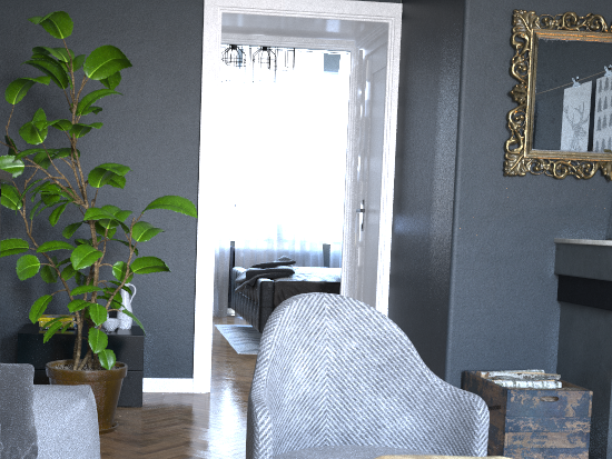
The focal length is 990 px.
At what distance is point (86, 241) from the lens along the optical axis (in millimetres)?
4668

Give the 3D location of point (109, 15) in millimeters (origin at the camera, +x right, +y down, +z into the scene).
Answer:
(-1098, -1194, 5570)

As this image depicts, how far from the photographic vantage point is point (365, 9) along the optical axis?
580 centimetres

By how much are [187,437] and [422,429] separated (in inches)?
81.4

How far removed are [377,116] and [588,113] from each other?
1798 millimetres

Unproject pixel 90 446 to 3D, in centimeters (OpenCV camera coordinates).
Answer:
(-49, 50, 220)

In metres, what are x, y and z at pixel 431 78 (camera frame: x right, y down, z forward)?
(0.64, -0.77, 5.22)

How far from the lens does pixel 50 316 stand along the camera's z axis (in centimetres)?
527

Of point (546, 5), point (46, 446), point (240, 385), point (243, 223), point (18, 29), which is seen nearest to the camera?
point (46, 446)

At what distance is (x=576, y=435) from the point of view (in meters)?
4.25

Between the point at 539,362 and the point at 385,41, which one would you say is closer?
the point at 539,362

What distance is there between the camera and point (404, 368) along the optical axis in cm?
264

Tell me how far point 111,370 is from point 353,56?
3210 mm

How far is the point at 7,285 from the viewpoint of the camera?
5.48 metres

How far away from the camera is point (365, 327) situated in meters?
2.67

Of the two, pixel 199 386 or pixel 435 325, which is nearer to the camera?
pixel 435 325

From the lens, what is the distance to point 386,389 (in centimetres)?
265

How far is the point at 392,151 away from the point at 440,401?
11.0 ft

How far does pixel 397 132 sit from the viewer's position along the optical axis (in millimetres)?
5802

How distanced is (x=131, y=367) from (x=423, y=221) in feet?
5.60

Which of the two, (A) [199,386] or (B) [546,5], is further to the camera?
(A) [199,386]

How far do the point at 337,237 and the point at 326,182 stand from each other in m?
0.73

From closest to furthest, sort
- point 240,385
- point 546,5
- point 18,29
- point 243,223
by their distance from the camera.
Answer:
point 546,5 → point 18,29 → point 240,385 → point 243,223
